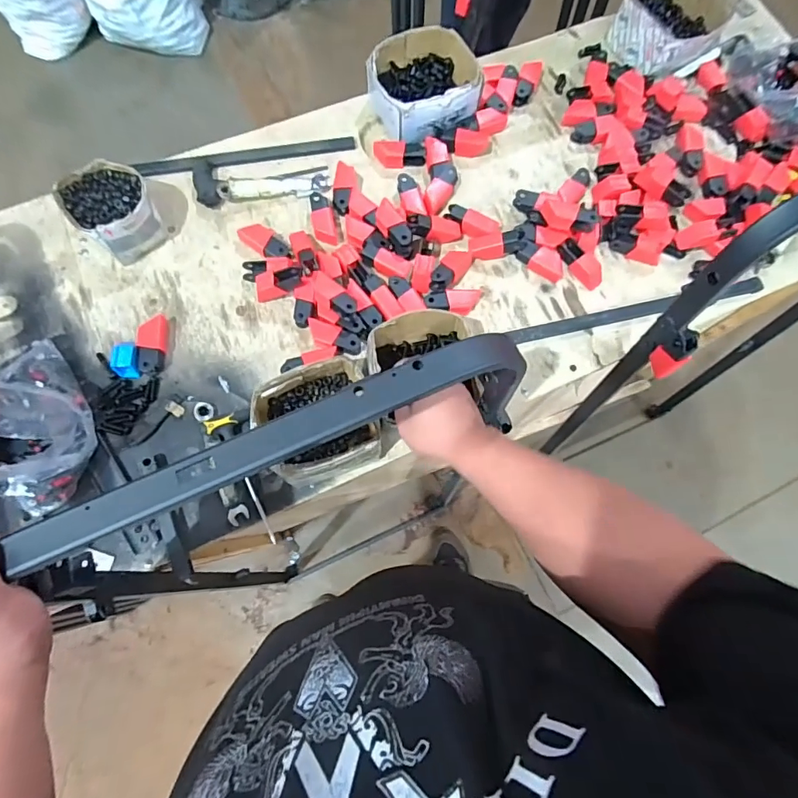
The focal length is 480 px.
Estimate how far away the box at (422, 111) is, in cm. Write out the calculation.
Endpoints: (420, 27), (420, 141)
Physical size ≈ 19.3 cm
Size in the image = 141 - 27 = 114 px
Distance = focal length × physical size / size in the image = 480 × 19.3 / 114 = 81.3 cm
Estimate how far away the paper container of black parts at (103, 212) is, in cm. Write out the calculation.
Endpoints: (85, 166), (145, 255)
Physical size ≈ 16.1 cm
Size in the image = √((145 - 85)² + (255 - 166)²) = 107 px
Distance = focal length × physical size / size in the image = 480 × 16.1 / 107 = 72.2 cm
